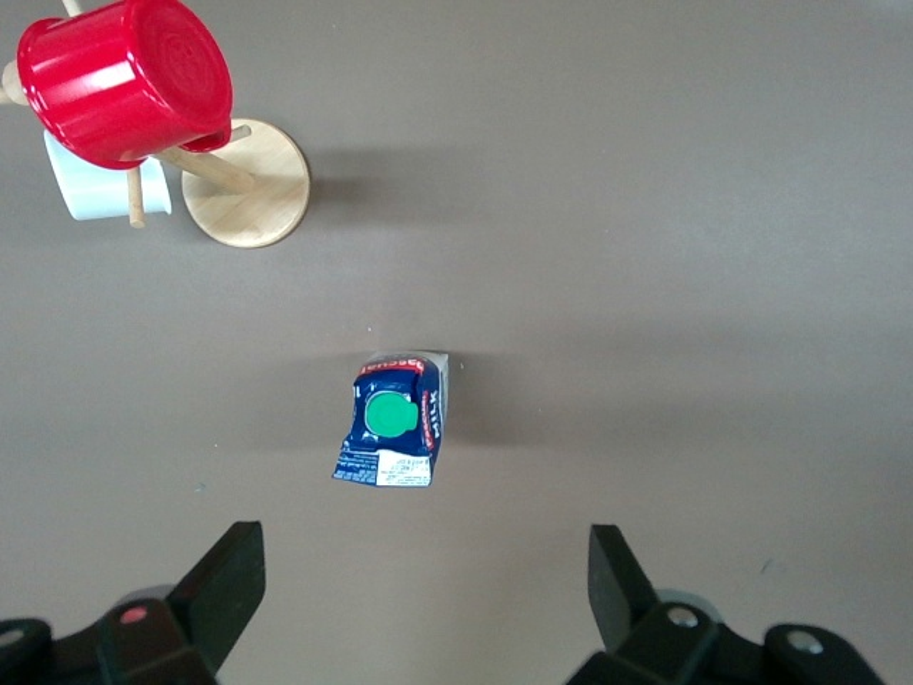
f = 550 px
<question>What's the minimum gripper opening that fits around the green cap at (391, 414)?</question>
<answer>Around 0.036 meters, I'd say.</answer>
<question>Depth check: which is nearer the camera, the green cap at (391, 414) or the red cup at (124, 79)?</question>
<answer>Should be the red cup.</answer>
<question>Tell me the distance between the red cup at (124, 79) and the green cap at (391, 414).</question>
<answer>It's about 0.239 meters.</answer>
